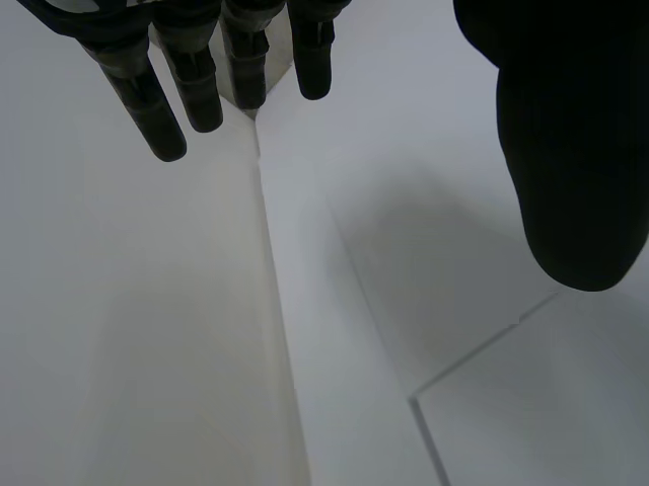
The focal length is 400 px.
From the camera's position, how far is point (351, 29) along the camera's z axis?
495 mm
